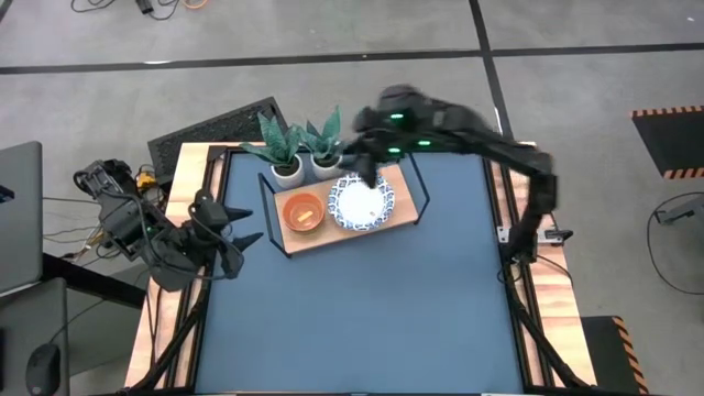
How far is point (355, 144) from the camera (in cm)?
73.6
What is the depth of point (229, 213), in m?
0.694
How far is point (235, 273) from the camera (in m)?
0.628
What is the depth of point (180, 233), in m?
0.611
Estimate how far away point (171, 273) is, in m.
0.534
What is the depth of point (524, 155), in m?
0.626
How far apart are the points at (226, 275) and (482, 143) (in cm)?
50.7
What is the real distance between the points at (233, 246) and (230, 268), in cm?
4.6
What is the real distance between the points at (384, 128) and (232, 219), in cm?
35.5
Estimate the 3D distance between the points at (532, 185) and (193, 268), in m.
0.617
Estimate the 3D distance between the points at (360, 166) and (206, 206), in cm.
27.5
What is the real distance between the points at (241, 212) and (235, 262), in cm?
12.4
